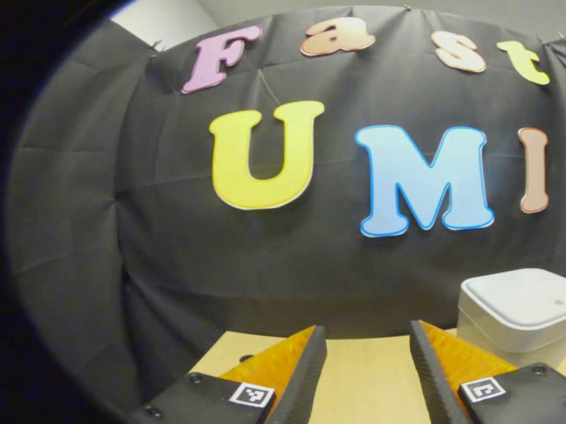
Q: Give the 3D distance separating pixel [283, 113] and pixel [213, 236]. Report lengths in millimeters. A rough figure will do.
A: About 458 millimetres.
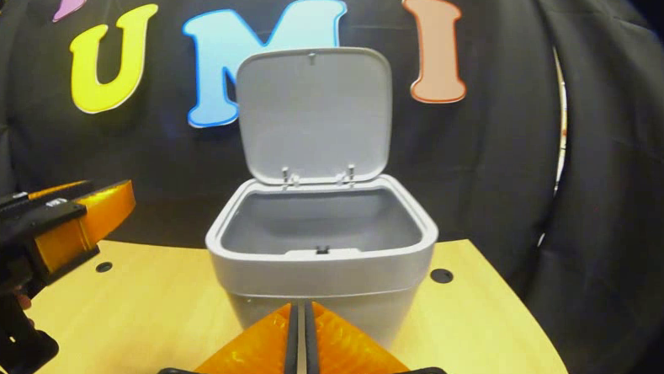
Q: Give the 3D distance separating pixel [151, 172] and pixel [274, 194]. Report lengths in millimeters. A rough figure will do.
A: About 394 millimetres.
